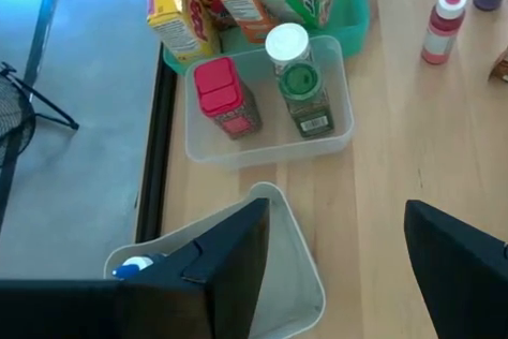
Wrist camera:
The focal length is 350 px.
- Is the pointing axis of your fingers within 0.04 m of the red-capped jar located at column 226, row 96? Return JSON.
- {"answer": false}
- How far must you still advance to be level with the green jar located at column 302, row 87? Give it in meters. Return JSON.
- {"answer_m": 0.239}
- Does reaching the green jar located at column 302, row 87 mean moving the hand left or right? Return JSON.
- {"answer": "left"}
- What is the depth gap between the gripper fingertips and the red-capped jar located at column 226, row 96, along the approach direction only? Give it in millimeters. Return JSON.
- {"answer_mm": 275}
